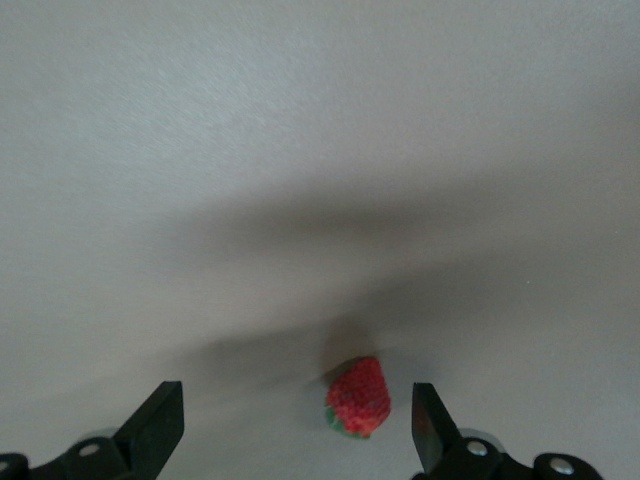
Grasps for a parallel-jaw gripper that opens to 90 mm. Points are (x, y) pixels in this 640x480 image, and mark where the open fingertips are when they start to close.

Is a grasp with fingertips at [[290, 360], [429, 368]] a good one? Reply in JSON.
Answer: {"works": false, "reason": "slips"}

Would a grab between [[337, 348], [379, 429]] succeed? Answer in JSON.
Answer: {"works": true}

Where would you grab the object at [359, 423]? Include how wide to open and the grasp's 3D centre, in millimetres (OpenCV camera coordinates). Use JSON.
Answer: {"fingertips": [[286, 389], [422, 399]], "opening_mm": 72, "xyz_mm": [17, 77, 199]}

